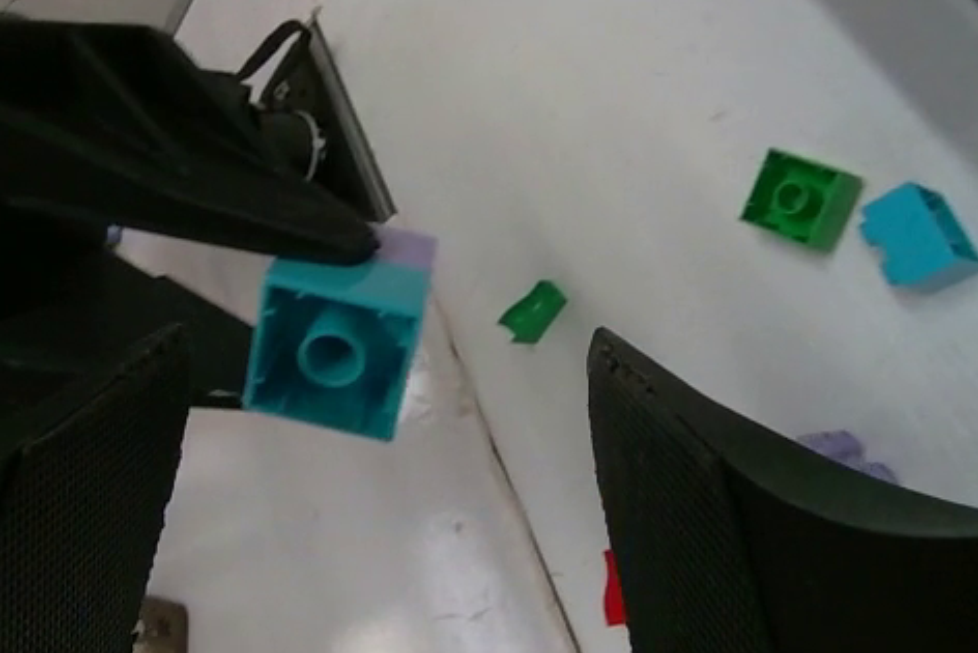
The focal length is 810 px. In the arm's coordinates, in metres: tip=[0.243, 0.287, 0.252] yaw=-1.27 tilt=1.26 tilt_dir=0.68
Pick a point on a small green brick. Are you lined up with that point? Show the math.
Small green brick: pixel (802, 197)
Going straight down, the gripper lands at: (884, 381)
Error right in the picture ~ -0.019 m
Error up in the picture ~ 0.072 m
Picture right, in the arm's axes = (cos(yaw), sin(yaw)) = (cos(-1.27), sin(-1.27)) = (0.296, -0.955)
Picture up, in the arm's axes = (-sin(yaw), cos(yaw)) = (0.955, 0.296)
Move = error right * picture right + error up * picture up = -0.019 * (0.296, -0.955) + 0.072 * (0.955, 0.296) = (0.063, 0.039) m
Target = tip + move = (0.243, 0.287) + (0.063, 0.039) = (0.306, 0.326) m
Distance to move = sqrt(0.063**2 + 0.039**2) = 0.074 m
Lined up (within 0.02 m)? 0.074 >= 0.02, so no
